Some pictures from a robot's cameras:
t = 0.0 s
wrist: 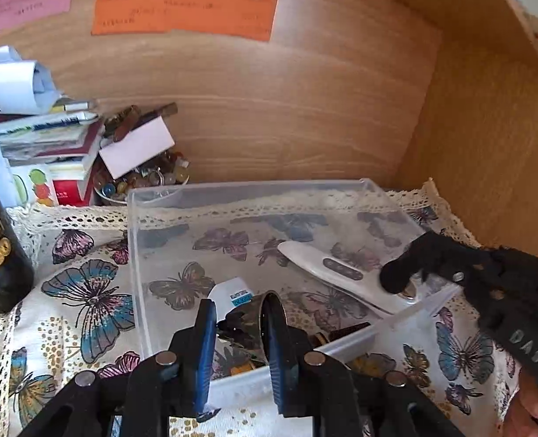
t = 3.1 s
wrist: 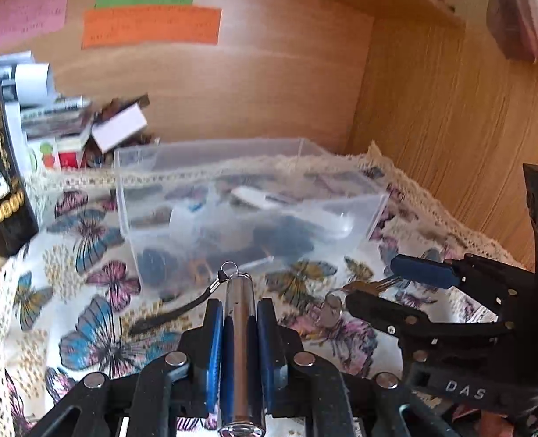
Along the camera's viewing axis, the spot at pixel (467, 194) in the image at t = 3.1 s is 34.8cm out.
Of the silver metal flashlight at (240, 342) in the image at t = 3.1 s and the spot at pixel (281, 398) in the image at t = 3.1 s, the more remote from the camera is the silver metal flashlight at (240, 342) in the image at t = 3.1 s.
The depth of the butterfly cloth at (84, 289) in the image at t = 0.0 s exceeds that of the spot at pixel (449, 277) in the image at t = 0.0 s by 5.3cm.
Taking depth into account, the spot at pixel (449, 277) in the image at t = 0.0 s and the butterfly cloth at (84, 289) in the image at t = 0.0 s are 25.9cm apart.
